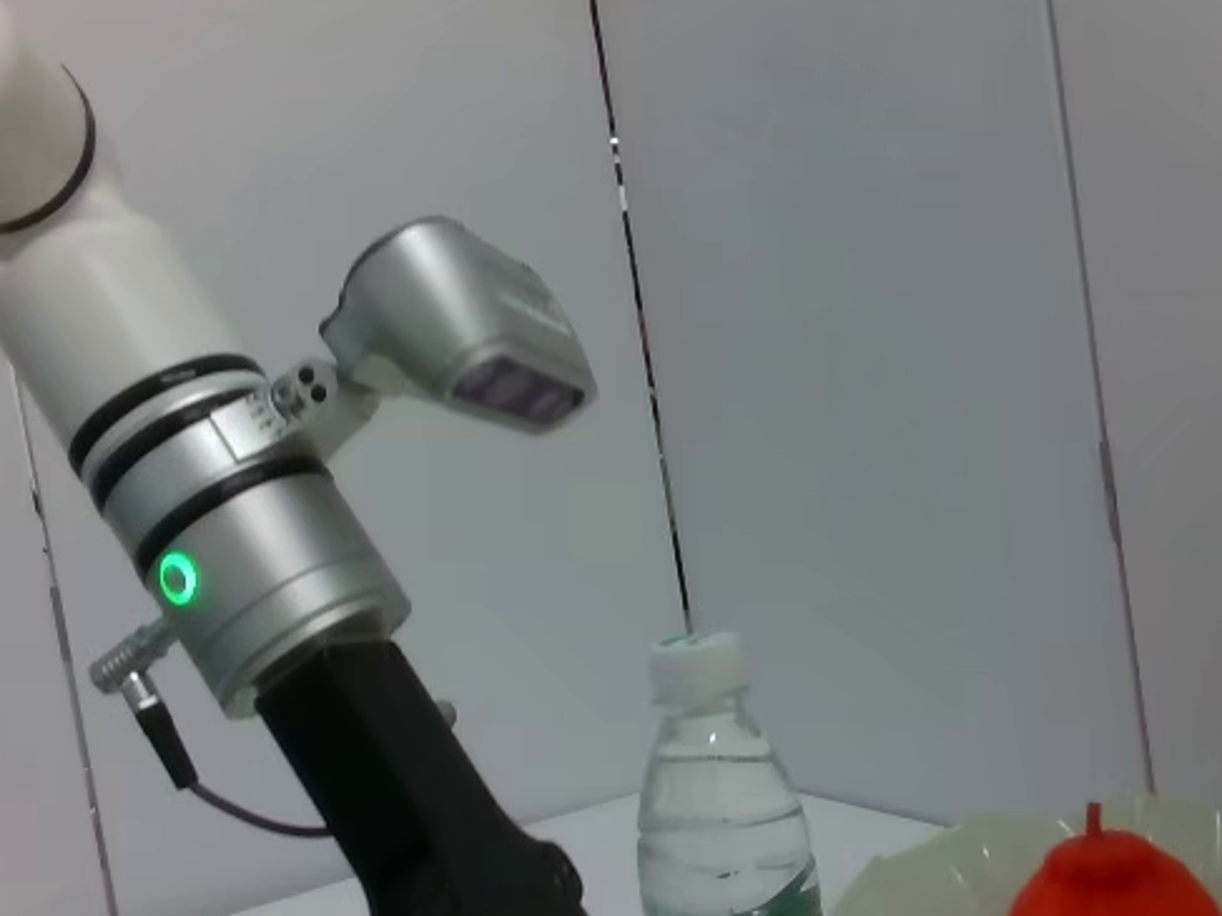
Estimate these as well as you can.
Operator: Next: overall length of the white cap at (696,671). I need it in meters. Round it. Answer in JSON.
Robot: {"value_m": 0.03}
